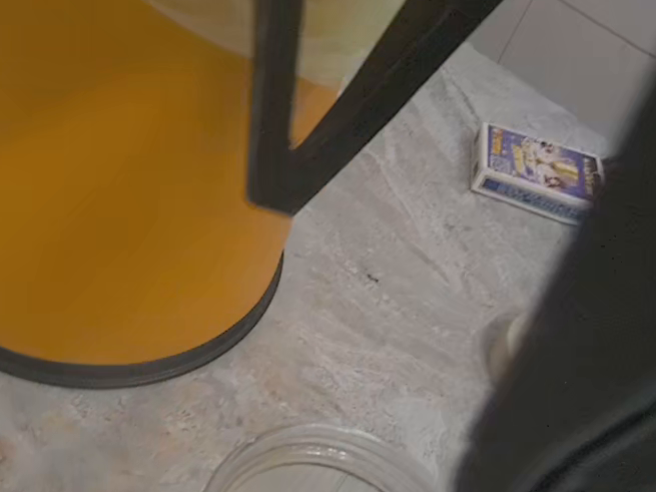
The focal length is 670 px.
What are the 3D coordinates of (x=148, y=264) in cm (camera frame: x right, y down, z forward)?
(-7.6, 0.8, 27.1)

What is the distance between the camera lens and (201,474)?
0.958 ft

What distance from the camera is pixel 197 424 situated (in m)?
0.309

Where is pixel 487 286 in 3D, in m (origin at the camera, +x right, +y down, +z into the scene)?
(0.093, 0.027, 0.443)

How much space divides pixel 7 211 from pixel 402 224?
10.69 inches

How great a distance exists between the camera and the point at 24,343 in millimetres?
287

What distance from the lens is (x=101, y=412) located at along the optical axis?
29.7 cm

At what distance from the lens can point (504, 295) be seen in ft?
1.452

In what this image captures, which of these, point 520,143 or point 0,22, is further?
point 520,143

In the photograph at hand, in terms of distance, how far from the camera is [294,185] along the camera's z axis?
0.180 metres

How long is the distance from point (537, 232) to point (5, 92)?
37.6 cm

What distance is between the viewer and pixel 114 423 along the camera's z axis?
0.965ft

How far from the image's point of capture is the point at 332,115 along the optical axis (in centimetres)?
18.4

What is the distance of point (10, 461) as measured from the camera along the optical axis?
26.6cm

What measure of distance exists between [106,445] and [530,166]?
0.360m

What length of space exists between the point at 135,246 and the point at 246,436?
0.108m

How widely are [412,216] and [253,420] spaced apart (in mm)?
195

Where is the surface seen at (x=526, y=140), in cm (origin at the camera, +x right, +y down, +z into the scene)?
(13.8, -6.8, 54.5)

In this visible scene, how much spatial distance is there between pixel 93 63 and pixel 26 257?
9.1 centimetres
